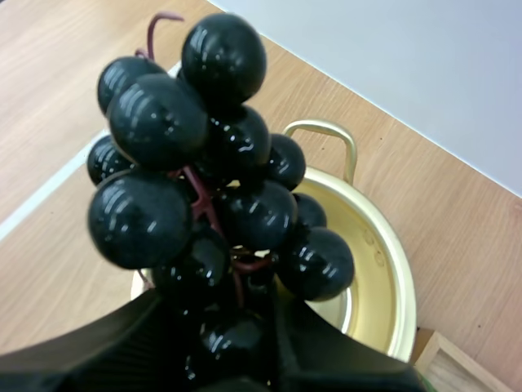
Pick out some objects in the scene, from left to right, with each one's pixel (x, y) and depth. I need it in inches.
gold metal pot: [378, 310]; 7.2 in
wooden box: [440, 361]; 8.9 in

